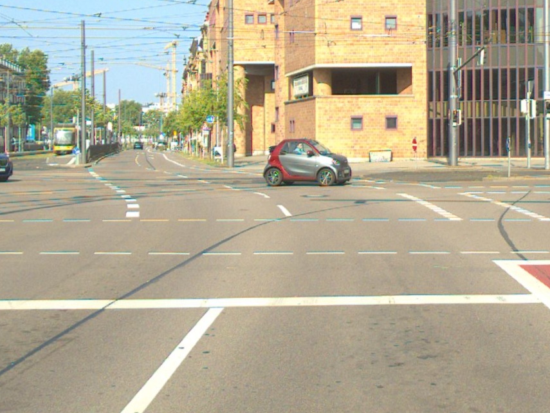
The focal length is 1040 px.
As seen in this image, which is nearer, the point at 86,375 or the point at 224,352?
the point at 86,375

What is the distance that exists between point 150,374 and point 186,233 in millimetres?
9953

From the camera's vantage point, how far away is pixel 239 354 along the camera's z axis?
7468 mm

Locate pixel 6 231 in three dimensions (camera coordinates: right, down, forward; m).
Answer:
(-4.31, 0.36, 17.43)

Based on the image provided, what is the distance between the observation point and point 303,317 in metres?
8.87

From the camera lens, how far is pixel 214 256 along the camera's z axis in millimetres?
13520

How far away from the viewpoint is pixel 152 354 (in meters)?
7.50

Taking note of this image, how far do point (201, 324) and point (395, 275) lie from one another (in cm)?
362

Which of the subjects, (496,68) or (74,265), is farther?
(496,68)

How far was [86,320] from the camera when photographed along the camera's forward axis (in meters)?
8.90

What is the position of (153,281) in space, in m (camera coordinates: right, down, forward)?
(-1.28, 0.75, 11.37)

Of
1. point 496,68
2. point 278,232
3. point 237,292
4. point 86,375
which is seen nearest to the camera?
point 86,375

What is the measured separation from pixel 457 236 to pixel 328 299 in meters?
7.02

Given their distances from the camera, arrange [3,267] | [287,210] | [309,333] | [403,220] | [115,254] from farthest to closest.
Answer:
1. [287,210]
2. [403,220]
3. [115,254]
4. [3,267]
5. [309,333]

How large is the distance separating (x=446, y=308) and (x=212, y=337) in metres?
2.31

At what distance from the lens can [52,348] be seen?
25.1 ft

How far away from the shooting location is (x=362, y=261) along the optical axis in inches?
513

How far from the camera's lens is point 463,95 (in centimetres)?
6989

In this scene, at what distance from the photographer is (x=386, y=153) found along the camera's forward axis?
231 feet

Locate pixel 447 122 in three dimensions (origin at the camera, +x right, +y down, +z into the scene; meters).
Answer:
(12.37, -5.72, 73.94)

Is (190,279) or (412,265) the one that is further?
(412,265)

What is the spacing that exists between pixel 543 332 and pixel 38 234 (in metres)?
10.5

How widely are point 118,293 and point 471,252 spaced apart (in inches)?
215
